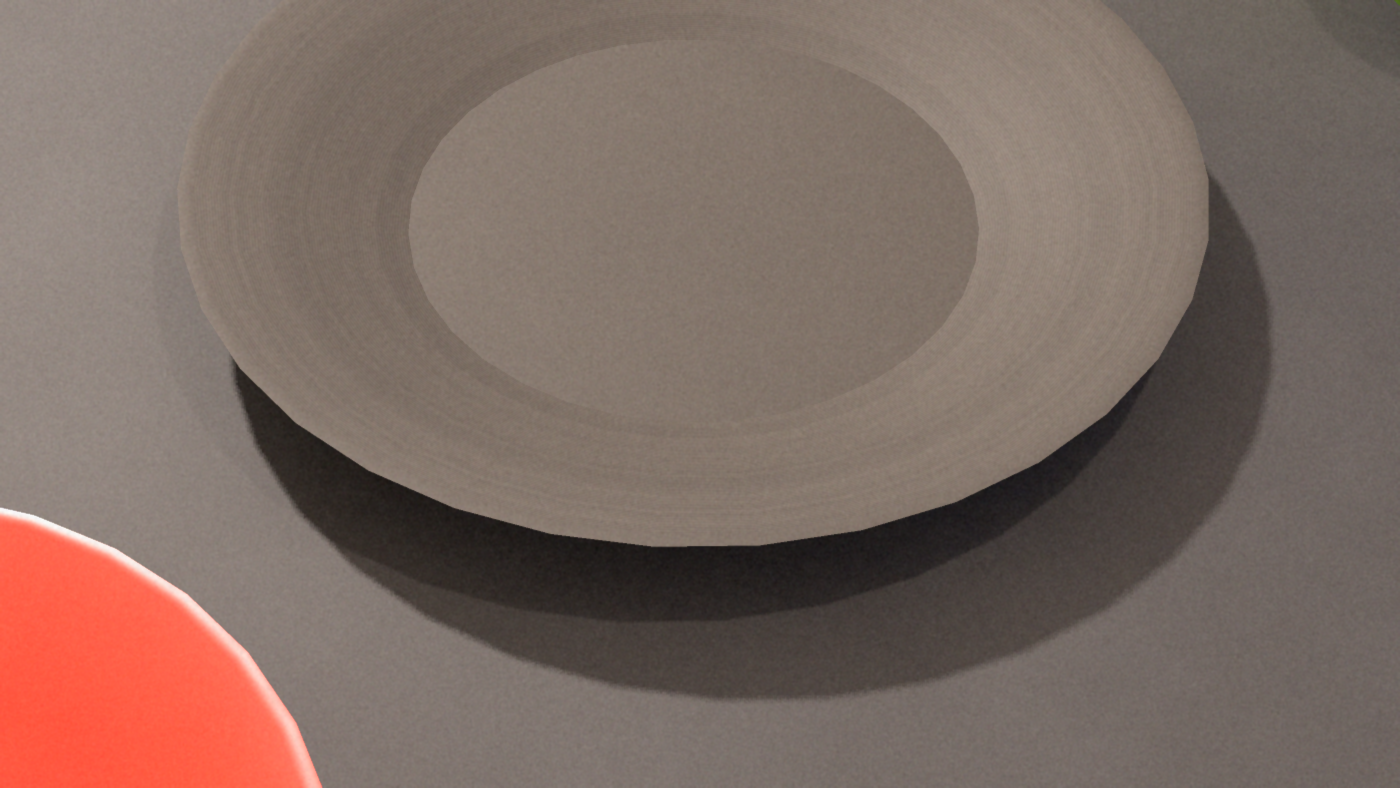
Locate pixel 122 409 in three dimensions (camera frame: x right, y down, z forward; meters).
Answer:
(-0.110, 0.003, 0.437)

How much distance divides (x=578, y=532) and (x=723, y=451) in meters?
0.040

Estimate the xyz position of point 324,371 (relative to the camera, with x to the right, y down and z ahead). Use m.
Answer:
(-0.069, -0.004, 0.422)

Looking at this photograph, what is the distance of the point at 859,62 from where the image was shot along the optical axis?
50.4 cm

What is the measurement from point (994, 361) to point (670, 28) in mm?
126

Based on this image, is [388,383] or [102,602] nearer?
[102,602]

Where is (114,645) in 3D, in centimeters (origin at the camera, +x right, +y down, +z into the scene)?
(-9.6, 4.1, 37.4)

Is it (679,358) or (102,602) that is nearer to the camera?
(102,602)

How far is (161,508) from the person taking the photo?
420 mm

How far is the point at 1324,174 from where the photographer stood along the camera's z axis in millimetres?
487

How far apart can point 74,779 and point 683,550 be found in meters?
0.113

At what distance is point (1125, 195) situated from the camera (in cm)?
45.9

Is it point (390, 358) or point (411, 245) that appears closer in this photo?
point (390, 358)

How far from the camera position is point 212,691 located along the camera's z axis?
1.196 ft

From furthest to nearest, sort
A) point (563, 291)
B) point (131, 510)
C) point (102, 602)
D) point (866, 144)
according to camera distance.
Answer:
point (866, 144), point (563, 291), point (131, 510), point (102, 602)

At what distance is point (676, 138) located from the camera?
0.487m

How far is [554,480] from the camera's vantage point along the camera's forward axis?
405mm

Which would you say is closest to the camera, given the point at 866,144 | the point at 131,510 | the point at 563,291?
the point at 131,510

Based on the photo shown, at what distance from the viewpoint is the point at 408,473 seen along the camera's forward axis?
39.9 centimetres

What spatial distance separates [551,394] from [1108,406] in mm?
105

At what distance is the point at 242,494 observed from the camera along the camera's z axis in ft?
1.386

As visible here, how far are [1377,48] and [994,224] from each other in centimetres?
11.4
